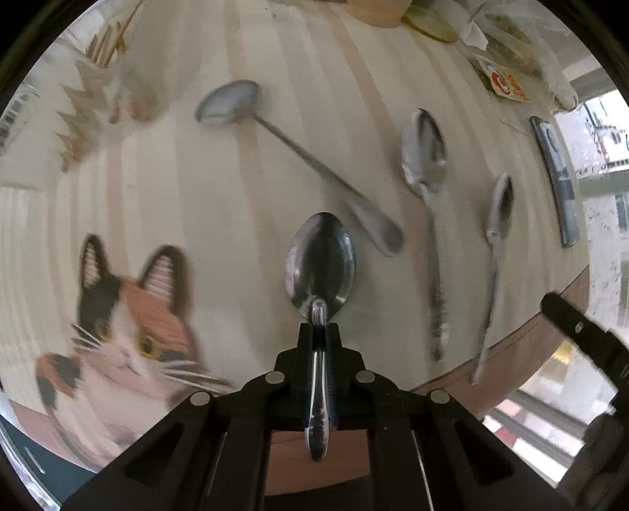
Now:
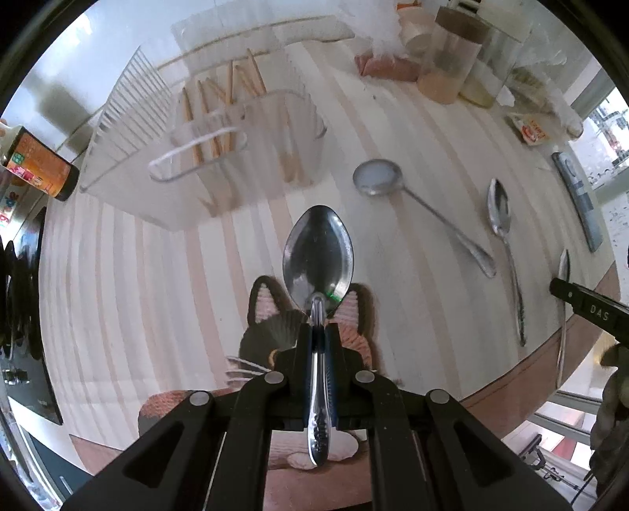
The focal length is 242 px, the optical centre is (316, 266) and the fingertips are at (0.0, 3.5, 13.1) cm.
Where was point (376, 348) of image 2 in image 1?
[192, 332]
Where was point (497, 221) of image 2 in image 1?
[417, 171]
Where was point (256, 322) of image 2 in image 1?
[86, 287]
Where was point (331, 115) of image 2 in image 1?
[204, 33]
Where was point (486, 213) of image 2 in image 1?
[398, 156]
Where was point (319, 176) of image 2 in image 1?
[160, 109]
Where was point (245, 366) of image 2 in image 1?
[81, 333]
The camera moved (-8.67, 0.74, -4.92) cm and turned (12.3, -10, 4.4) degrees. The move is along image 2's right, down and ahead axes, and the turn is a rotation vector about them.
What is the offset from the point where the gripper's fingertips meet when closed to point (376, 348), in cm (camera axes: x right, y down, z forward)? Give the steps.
Match in image 1: (192, 332)
Lens distortion: too large to triangulate
Estimated depth ≈ 16.4 cm
Right of the camera ≈ 4.3 cm
Down from the camera ≈ 5.9 cm
Offset = (right, down, depth) - fingertips = (4.3, 5.9, 16.4) - (0.0, 3.5, 13.1) = (4.3, 2.4, 3.3) cm
Would closing now pinch that exact spot? no
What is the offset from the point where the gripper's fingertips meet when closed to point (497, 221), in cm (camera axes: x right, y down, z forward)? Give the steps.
Match in image 1: (417, 171)
Lens distortion: too large to triangulate
Estimated depth ≈ 17.2 cm
Right of the camera ≈ 16.5 cm
Down from the camera ≈ -4.1 cm
Offset = (right, down, depth) - fingertips = (16.5, -4.1, 17.2) - (0.0, 3.5, 13.1) = (16.5, -7.6, 4.1) cm
Would closing now pinch that exact spot? no
